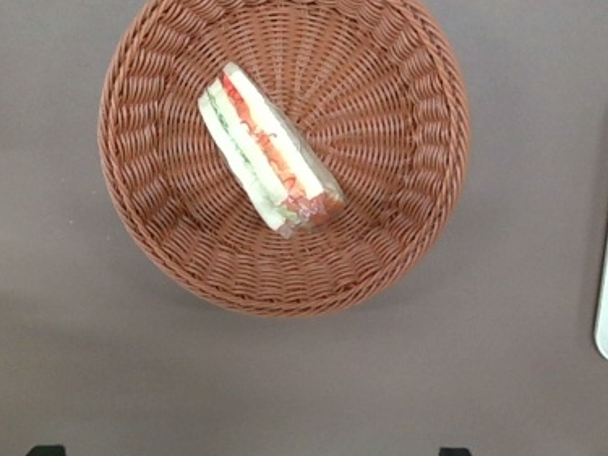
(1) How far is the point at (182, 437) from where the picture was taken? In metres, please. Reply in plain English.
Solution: Around 0.626 meters.
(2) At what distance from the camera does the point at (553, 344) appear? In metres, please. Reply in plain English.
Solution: It's roughly 0.601 meters from the lens.
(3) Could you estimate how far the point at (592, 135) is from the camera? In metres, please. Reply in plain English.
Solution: Its depth is about 0.553 meters.
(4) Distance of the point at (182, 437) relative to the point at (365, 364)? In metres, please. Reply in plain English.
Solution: roughly 0.200 meters
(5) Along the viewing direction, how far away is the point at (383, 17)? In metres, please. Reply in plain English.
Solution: Its depth is about 0.492 meters.
